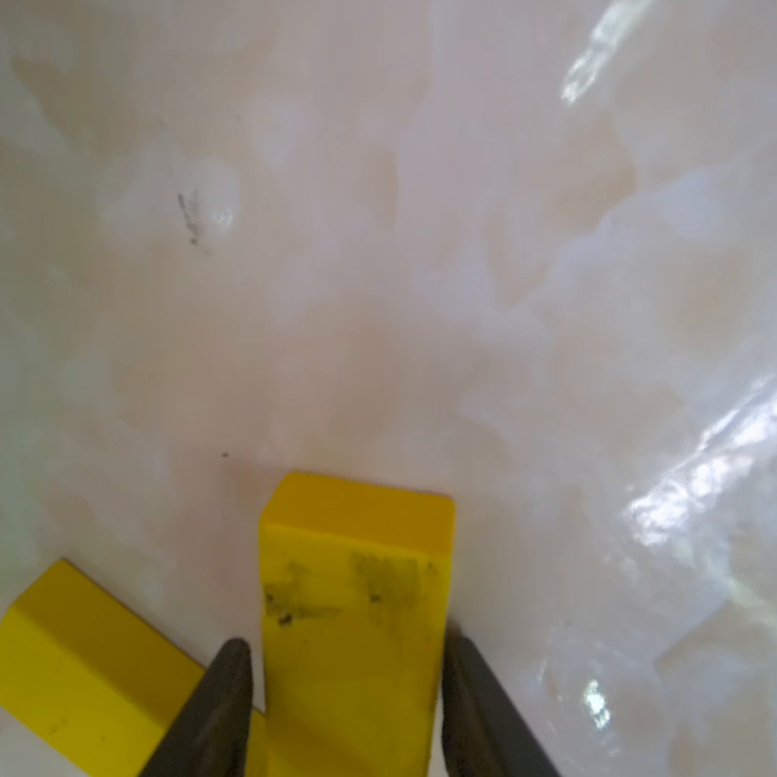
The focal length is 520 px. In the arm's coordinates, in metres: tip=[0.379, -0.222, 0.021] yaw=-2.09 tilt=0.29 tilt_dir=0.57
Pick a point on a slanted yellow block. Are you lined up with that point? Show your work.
Slanted yellow block: at (353, 557)
Going straight down, the gripper lands at: (352, 662)
Gap right in the image ≈ 0.002 m
Gap up in the image ≈ 0.028 m
Image right, in the arm's axes = (cos(yaw), sin(yaw)) = (cos(-2.09), sin(-2.09)) = (-0.496, -0.868)
Image up, in the arm's axes = (-sin(yaw), cos(yaw)) = (0.868, -0.496)
Move = gap right * image right + gap up * image up = 0.002 * (-0.496, -0.868) + 0.028 * (0.868, -0.496) = (0.023, -0.016) m
Goal = tip + move = (0.379, -0.222) + (0.023, -0.016) = (0.402, -0.238) m
Length of the move = sqrt(0.023^2 + (-0.016)^2) = 0.028 m
Lined up (within 0.02 m)? 0.028 >= 0.02, so no
